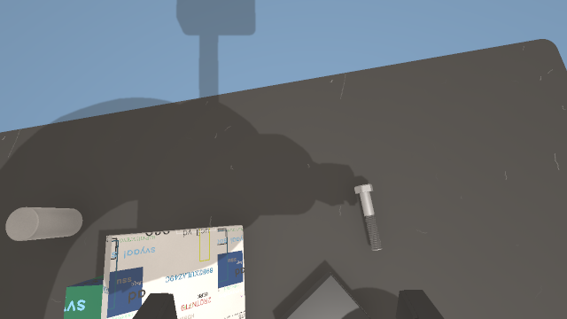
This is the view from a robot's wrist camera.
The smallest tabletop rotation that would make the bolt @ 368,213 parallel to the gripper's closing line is 82 degrees.
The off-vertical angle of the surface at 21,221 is 90 degrees.
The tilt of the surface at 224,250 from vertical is 43 degrees.
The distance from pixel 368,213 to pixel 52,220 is 22.9 centimetres.
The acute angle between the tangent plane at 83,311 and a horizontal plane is 0 degrees.
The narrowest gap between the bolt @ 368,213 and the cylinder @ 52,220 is 22.0 centimetres.
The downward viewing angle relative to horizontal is 79 degrees.
